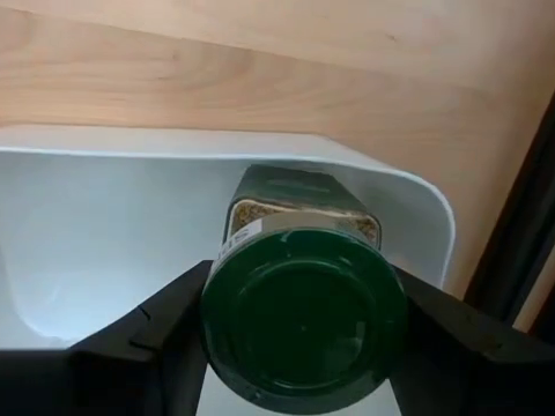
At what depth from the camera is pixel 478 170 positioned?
7.80 inches

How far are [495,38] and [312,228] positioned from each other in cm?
15.6

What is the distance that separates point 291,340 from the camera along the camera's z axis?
0.078 metres

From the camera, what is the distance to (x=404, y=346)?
0.082m

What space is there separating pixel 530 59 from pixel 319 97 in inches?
3.89

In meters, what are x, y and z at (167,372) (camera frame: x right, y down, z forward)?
(-0.018, 0.027, 0.059)

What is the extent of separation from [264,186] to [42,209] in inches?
5.09

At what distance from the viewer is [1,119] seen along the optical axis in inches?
6.45

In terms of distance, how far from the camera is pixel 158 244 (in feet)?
0.639

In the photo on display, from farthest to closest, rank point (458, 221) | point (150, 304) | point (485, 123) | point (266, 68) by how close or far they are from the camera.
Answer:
point (458, 221)
point (485, 123)
point (266, 68)
point (150, 304)

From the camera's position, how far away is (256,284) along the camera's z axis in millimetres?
75

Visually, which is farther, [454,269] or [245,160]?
[454,269]

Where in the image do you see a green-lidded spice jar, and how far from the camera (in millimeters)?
[303, 314], 77 millimeters

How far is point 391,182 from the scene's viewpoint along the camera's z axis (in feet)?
0.581

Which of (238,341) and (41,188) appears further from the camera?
(41,188)

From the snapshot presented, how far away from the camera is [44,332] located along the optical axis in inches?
8.20

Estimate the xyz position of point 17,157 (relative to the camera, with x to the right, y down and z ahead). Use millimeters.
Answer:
(-123, -24, 170)

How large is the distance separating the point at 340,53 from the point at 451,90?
0.186 ft
